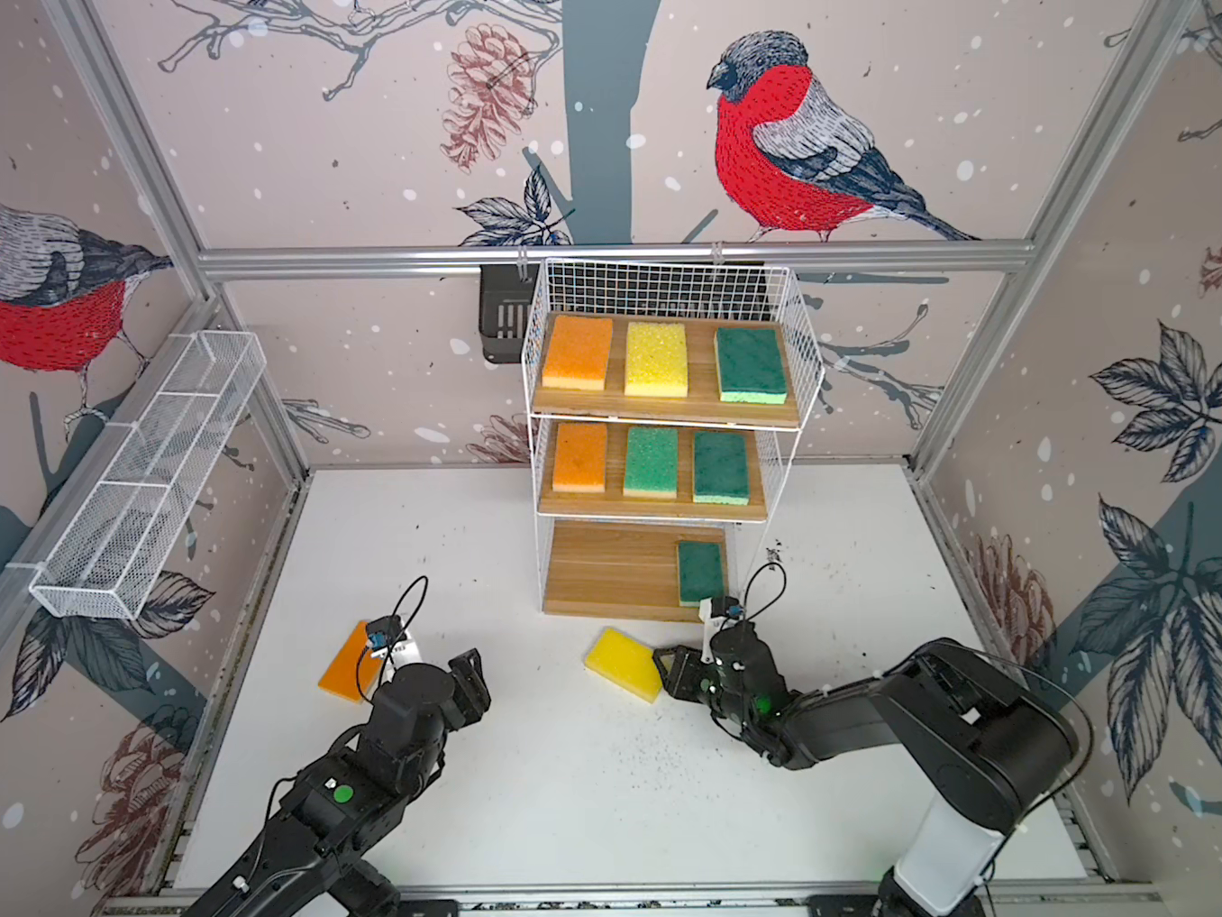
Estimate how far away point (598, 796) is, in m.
0.853
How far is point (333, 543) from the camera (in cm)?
112.6
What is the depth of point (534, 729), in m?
0.912
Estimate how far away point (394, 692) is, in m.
0.579
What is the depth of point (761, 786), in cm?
85.6
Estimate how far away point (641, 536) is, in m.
1.114
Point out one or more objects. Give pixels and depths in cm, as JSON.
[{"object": "dark green sponge front", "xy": [720, 459], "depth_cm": 86.1}, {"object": "orange sponge near shelf", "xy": [579, 462], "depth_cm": 87.3}, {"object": "middle wooden shelf board", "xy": [613, 501], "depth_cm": 85.8}]
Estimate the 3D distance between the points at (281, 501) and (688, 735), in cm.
86.2
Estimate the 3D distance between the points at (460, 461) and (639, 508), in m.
0.528
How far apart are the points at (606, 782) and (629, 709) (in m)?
0.105
